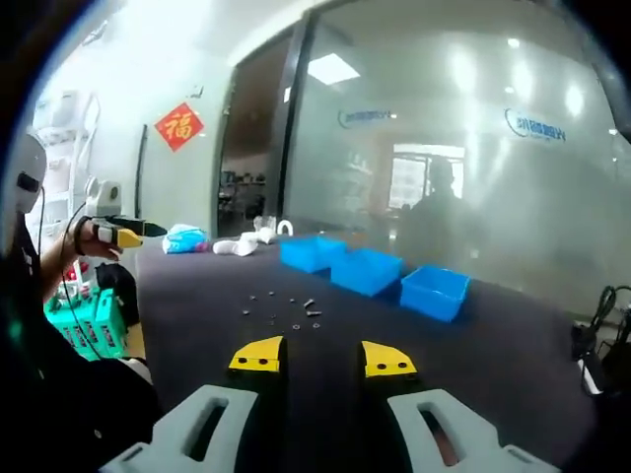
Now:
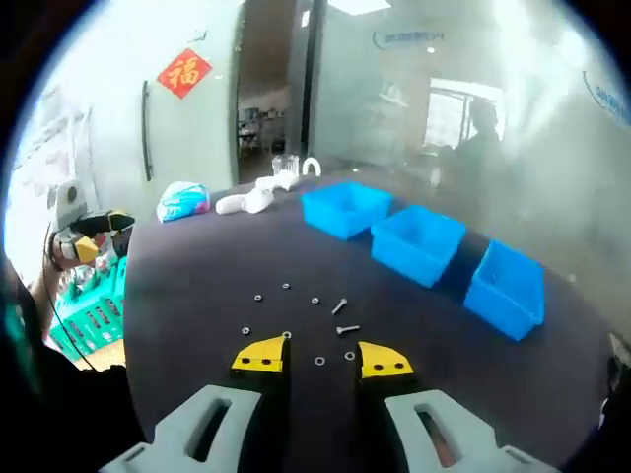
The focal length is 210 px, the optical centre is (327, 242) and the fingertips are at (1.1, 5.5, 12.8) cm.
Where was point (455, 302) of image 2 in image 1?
[394, 303]
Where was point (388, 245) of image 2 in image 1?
[342, 271]
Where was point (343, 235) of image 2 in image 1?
[309, 269]
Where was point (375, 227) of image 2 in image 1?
[333, 261]
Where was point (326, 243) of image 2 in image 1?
[296, 276]
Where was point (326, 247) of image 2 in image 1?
[297, 278]
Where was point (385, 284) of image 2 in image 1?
[343, 298]
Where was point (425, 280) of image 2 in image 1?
[369, 291]
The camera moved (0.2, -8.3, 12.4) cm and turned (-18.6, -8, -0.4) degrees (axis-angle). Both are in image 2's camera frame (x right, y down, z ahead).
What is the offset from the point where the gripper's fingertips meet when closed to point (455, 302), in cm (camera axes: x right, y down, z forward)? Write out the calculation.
Same point in image 1: (394, 303)
Lens distortion: too large to triangulate
Depth: about 23.8 cm
Right of the camera: about 17.5 cm
Down from the camera: about 8.1 cm
From the fingertips = (right, down, depth) - fingertips = (17.5, 8.1, 23.8) - (1.1, 5.5, 12.8) = (16.4, 2.6, 11.0) cm
Between the fingers? no
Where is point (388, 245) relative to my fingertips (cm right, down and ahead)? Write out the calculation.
Same point in image 1: (342, 271)
Lens distortion: small
Without the rotation = (342, 271) rotated by (18.6, 8, 0.4) degrees = (373, 202)
Disparity in y = 202 - 245 = -43 px
Pixels from centre = 202 - 242 = -40 px
Depth = (focal length * move down - pixels from centre * move ahead) / disparity = (210 * (-8.3) - (-40) * 12.4) / (-43) = (-1743 - (-496)) / (-43) = -1247 / (-43) = 29.0 cm
Right of the camera: about 8.9 cm
Down from the camera: about 0.4 cm
From the fingertips = (right, down, depth) - fingertips = (8.9, 0.4, 29.0) - (1.1, 5.5, 12.8) = (7.8, -5.1, 16.2) cm
Between the fingers? no
